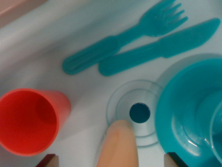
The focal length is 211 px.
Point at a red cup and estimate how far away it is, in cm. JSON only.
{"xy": [29, 122], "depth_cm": 16.4}
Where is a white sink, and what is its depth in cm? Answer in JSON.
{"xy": [86, 104], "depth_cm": 18.1}
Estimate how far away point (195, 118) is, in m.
0.17
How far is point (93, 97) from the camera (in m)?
0.18
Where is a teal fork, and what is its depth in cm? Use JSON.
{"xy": [122, 36], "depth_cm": 17.6}
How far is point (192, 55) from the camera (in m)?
0.18
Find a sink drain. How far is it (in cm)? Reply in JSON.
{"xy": [139, 113], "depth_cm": 18.3}
